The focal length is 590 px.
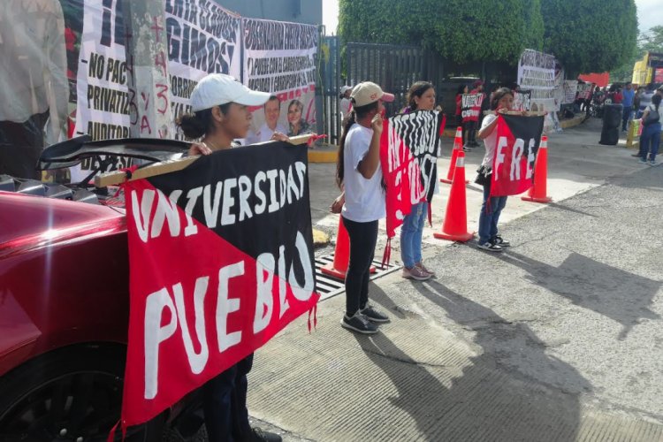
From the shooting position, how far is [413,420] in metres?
3.20

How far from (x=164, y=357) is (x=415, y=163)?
350 centimetres

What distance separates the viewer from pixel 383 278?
5395 millimetres

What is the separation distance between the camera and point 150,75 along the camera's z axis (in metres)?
4.05

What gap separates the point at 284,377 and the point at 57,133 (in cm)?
389

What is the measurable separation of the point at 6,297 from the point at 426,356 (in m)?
2.69

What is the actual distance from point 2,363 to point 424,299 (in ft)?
11.7

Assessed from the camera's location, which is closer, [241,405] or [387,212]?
[241,405]

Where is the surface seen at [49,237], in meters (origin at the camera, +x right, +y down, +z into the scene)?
(-1.07, 0.06, 2.24)

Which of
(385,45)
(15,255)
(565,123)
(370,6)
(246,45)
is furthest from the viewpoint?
(565,123)

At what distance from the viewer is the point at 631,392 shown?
11.7ft

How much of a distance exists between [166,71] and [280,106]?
6.70m

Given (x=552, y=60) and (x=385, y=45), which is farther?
(x=552, y=60)

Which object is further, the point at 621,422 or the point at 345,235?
the point at 345,235

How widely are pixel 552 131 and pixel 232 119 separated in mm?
19757

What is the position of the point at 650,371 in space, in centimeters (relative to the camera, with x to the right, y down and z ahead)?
(207, 98, 383)

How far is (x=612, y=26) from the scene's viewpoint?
21047mm

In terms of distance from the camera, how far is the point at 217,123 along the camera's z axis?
254cm

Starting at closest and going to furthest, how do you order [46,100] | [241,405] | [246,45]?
[241,405]
[46,100]
[246,45]

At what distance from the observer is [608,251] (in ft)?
21.3

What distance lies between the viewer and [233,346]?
2.53 m

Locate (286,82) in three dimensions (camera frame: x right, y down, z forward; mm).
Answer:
(-828, -2565, 10930)

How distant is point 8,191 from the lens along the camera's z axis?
8.68ft
